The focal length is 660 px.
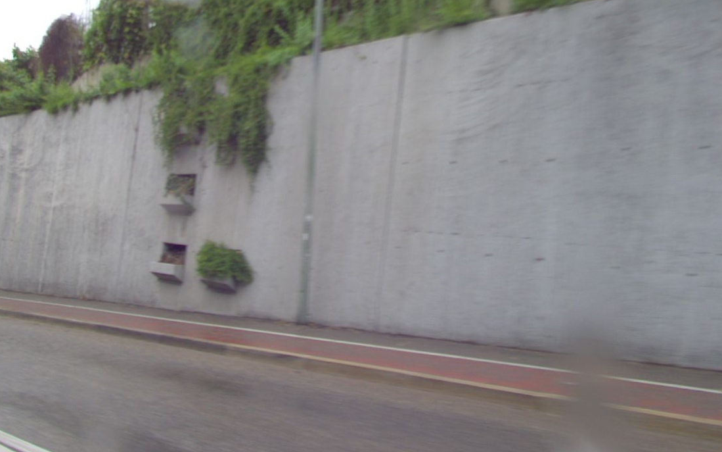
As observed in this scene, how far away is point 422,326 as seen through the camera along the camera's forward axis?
957cm

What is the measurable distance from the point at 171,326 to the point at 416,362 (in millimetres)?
5589

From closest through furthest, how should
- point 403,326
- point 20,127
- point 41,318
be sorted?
point 403,326 → point 41,318 → point 20,127

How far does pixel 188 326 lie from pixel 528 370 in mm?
6653

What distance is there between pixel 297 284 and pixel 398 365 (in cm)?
233

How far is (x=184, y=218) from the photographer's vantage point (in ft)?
42.0

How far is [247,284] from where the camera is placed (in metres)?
11.7

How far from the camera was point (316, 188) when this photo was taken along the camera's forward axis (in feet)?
34.6

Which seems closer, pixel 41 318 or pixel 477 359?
pixel 477 359

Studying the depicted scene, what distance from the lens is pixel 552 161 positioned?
350 inches

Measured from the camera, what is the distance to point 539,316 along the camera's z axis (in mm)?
8645

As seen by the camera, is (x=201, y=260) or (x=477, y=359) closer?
(x=477, y=359)

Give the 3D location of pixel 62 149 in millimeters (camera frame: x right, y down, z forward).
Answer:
(-7969, -1992, 16614)

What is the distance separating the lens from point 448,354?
926 cm

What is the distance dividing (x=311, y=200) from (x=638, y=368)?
543 centimetres

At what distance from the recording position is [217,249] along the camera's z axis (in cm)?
1233

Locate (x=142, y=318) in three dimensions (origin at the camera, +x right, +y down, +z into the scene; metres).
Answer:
(-4.64, 1.90, 13.40)

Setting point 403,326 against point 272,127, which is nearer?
point 403,326

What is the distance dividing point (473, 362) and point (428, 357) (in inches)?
25.5

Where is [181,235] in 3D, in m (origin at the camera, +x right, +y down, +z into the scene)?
(-3.64, 0.19, 12.95)

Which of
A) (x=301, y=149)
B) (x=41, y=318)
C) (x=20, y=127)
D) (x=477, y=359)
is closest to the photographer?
(x=477, y=359)

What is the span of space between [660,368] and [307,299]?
4.87 metres

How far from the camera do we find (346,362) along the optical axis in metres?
10.1
